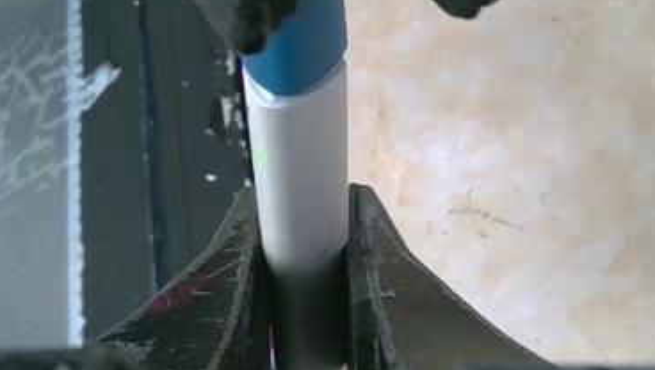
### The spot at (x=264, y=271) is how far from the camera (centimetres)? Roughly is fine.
10 centimetres.

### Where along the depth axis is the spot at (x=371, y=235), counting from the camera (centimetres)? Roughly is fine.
11 centimetres.

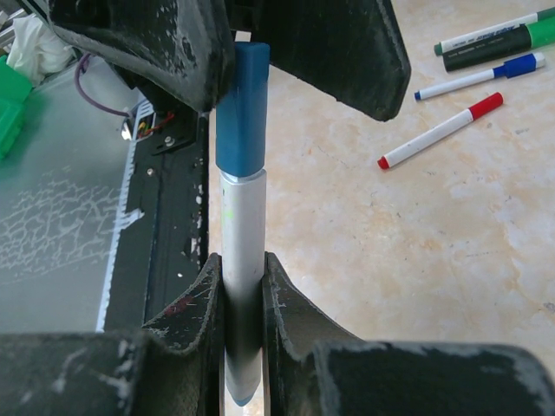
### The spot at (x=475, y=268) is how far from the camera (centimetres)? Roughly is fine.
29 centimetres.

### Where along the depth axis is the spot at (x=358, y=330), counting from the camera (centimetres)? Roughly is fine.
30 centimetres.

